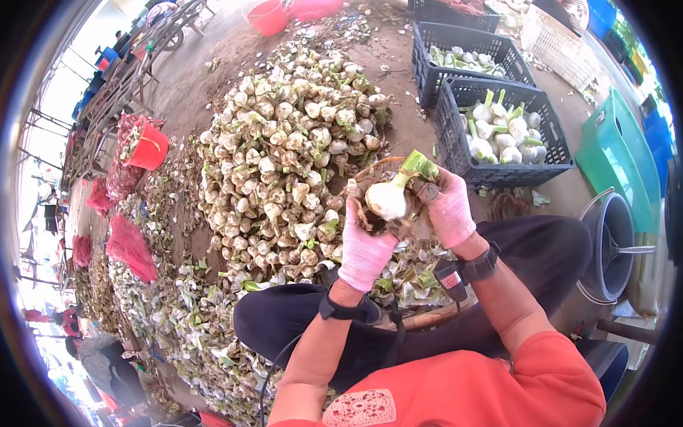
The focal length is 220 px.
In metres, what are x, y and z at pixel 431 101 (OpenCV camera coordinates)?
(0.328, -0.410, 0.690)

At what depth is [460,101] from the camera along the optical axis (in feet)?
1.979

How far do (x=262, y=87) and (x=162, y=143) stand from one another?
2.757 ft

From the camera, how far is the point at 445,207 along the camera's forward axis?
26.5cm

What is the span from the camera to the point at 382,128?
73.1cm

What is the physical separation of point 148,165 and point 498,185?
1661 millimetres

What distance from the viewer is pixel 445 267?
279mm

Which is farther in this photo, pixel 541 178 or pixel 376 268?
pixel 541 178

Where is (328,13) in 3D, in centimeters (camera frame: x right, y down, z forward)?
(-8.2, -114.1, 88.4)

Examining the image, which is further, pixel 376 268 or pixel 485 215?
pixel 485 215

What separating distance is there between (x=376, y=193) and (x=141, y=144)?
1227 mm

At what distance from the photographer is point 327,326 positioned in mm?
278

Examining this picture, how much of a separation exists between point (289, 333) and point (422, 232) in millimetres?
250

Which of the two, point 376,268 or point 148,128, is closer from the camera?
point 376,268

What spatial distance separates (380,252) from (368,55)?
934 millimetres

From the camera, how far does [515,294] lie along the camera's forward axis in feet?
0.757

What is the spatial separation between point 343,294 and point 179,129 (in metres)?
1.380

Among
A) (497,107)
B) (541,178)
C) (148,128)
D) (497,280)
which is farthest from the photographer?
(148,128)

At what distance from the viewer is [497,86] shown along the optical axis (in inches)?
19.59

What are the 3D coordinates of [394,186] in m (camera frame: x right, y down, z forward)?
(0.072, -0.036, 0.293)

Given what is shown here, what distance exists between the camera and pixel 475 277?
0.263m

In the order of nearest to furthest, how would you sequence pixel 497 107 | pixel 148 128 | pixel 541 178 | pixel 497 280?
pixel 497 280 < pixel 497 107 < pixel 541 178 < pixel 148 128

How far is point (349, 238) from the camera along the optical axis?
0.300 m
